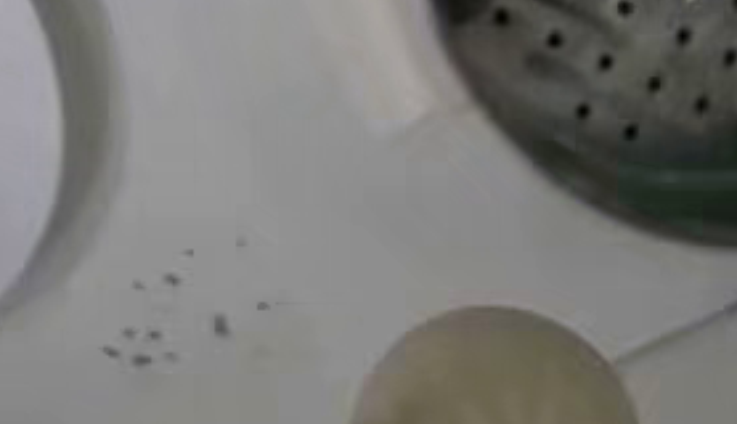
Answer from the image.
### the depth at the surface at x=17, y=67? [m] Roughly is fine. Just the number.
0.48

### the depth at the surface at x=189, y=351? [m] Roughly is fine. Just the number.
0.57

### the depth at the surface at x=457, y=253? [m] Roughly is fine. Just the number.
0.55

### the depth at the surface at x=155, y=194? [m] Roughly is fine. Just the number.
0.53

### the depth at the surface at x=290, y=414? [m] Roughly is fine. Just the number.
0.59

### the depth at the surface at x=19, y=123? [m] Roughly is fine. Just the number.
0.49

